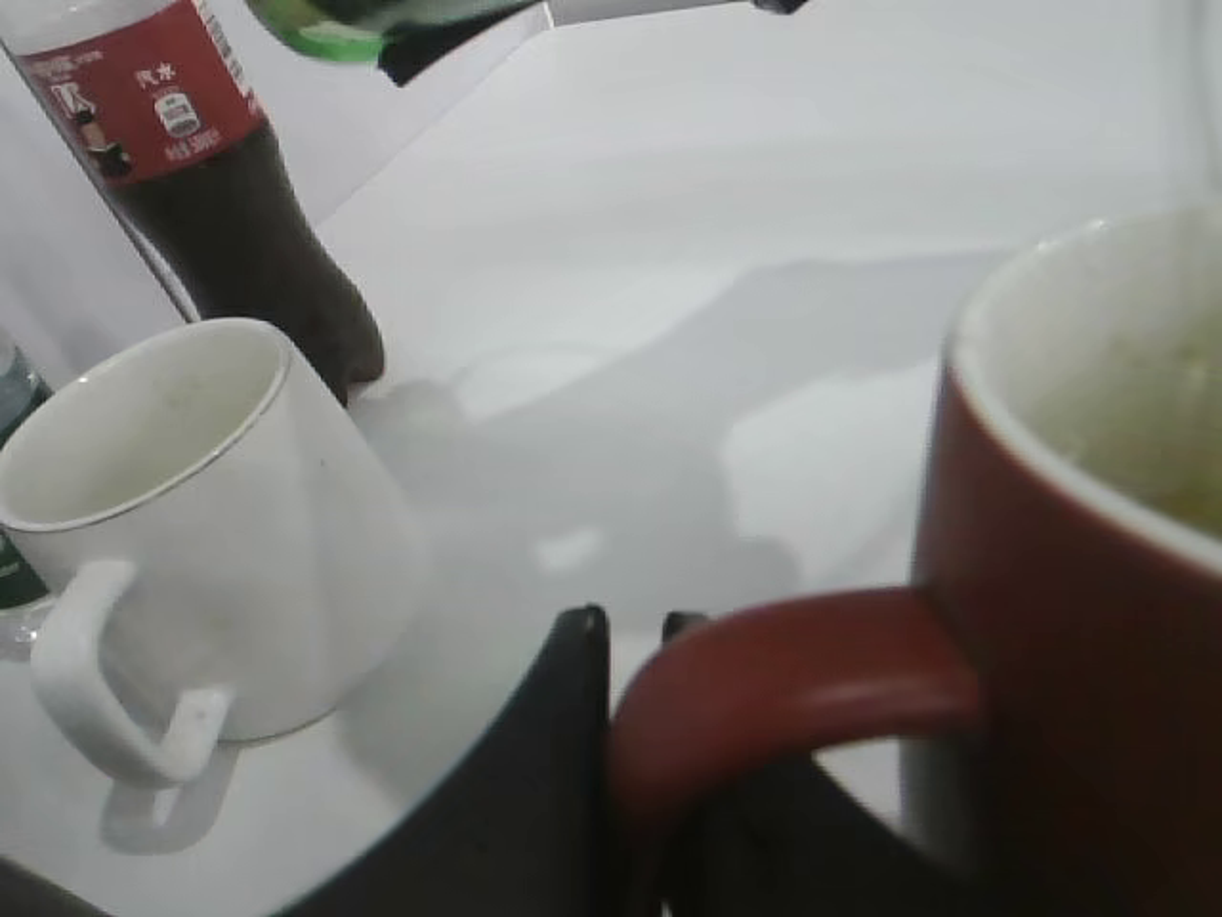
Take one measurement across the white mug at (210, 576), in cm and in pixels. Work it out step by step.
Real span: about 12.0 cm
Edges: (104, 363), (288, 731)
Apparent span = sqrt((288 - 104)^2 + (731 - 363)^2) = 411 px
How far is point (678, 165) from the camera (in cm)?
48.3
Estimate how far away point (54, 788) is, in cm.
27.2
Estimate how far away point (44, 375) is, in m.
0.429
